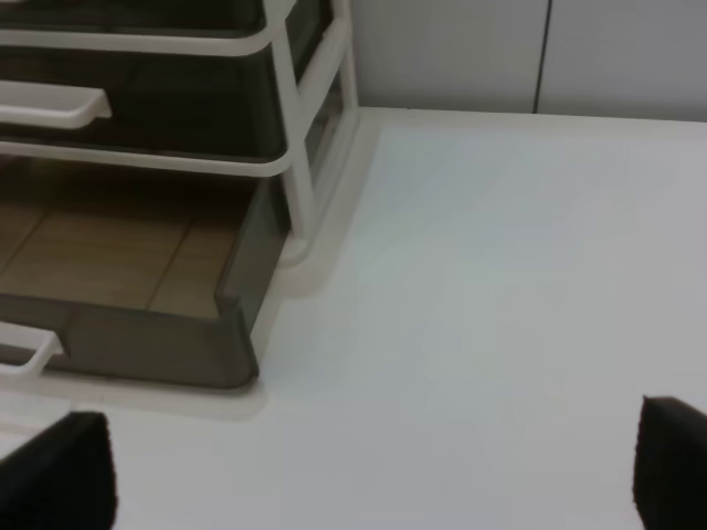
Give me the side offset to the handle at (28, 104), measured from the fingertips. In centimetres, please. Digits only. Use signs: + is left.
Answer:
+20.6
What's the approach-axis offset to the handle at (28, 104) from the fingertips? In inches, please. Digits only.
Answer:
14.1
